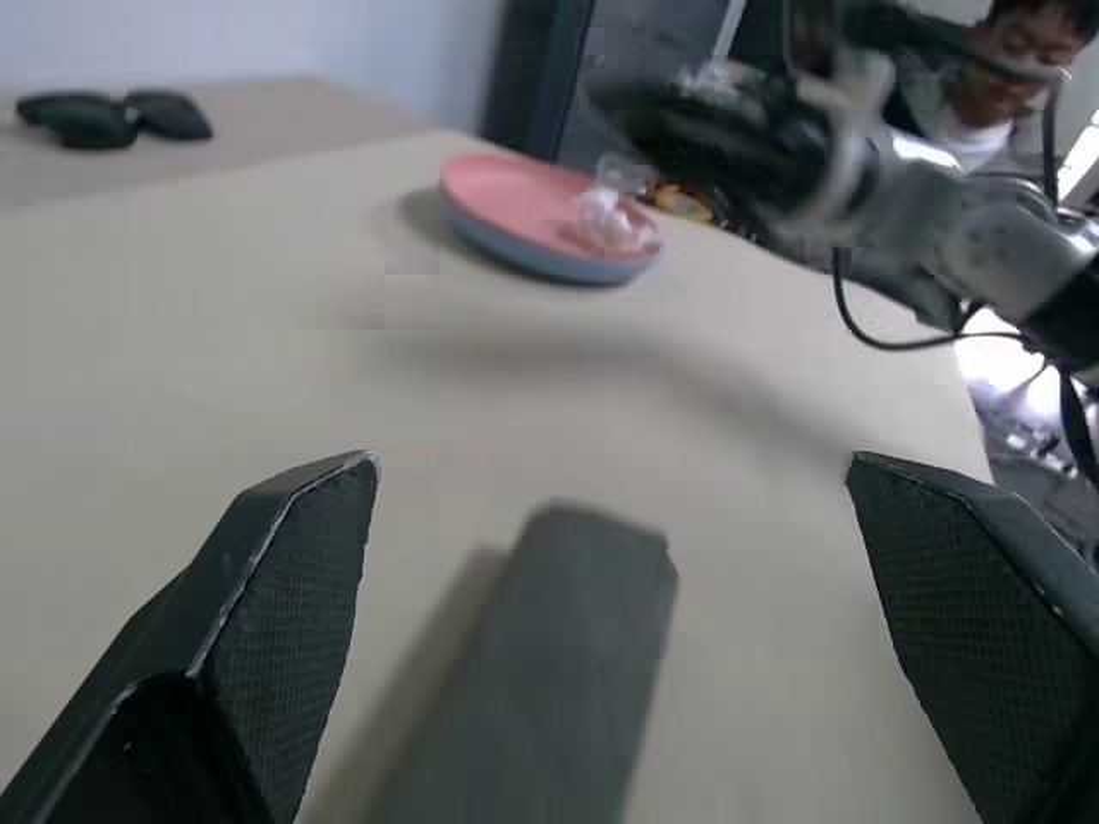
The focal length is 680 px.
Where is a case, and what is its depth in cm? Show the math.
Position in the image: (552, 668)
Endpoints: (465, 651), (640, 745)
Span in pixels = √((640 - 465)² + (745 - 651)²) = 199 px
Real span ≈ 5.5 cm
Distance = focal length · real span / span in pixels = 680 · 5.5 / 199 = 18.8 cm
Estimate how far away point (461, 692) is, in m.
0.183
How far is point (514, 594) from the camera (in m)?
0.213
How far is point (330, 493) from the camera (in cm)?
8.5
